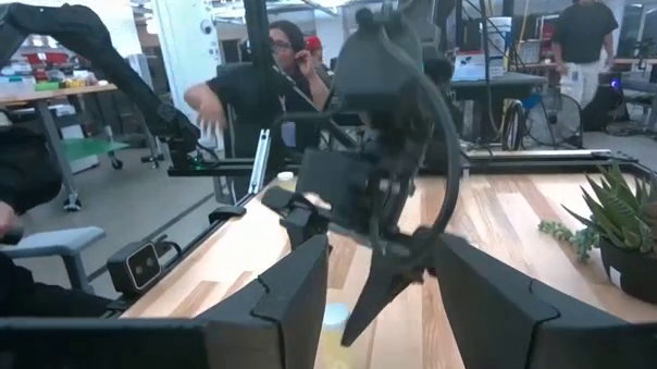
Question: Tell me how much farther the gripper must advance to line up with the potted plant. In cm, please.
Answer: I'd say 20 cm.

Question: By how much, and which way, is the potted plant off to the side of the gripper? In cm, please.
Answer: From here, 26 cm to the right.

